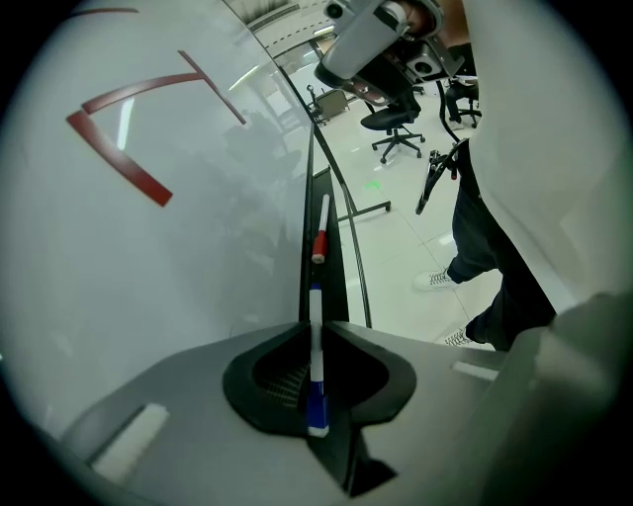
Operator: Calculate the distance from the office chair at (396, 124) to the point at (308, 224). Report lengths in millimeters.
Robot: 1646
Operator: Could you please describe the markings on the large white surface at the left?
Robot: It has several red strips or lines on it, some of them joined at angles.
Operator: What is the distance between the camera and the red-capped marker at (320, 228) in millimeters?
Robot: 190
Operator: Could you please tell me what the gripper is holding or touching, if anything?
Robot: A white marker with a blue cap
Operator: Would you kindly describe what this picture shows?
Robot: A wrist-camera view shows a gripper with a marker beside a whiteboard with red strips on it, while a person in dark trousers stands nearby in a room with office chairs.
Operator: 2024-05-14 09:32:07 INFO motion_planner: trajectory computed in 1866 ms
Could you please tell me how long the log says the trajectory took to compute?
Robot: The log says the trajectory was computed in 1866 ms.
